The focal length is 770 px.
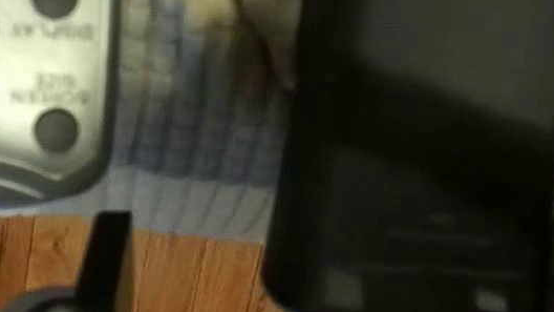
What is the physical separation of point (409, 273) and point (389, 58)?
0.039m

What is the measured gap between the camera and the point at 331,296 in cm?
14.4

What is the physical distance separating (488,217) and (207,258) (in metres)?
0.729

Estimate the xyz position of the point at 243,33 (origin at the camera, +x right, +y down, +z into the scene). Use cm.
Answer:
(-0.7, -2.4, 15.3)

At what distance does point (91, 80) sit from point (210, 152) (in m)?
0.051

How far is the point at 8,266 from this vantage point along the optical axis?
80.8 cm

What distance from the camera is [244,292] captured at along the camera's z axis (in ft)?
2.884

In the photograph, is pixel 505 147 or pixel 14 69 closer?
pixel 14 69

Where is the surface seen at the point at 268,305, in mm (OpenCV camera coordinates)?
(-12, 172, 890)

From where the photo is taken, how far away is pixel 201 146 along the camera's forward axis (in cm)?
17.1

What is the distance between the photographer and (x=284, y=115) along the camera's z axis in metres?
0.164

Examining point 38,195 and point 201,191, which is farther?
point 201,191

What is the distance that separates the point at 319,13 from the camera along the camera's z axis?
0.461 ft

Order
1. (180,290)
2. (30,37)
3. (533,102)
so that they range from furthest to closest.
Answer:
(180,290) → (533,102) → (30,37)

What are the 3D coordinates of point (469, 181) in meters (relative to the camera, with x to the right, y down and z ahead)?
(0.034, 0.005, 0.143)

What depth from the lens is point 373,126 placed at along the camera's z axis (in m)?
0.139

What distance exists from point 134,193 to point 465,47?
85mm

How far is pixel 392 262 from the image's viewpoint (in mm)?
143

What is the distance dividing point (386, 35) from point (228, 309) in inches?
30.51

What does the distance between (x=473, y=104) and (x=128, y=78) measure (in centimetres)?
6.8

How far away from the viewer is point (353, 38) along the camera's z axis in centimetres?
13.6

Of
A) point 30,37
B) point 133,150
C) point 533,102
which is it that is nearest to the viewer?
point 30,37

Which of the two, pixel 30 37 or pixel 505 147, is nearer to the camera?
pixel 30 37
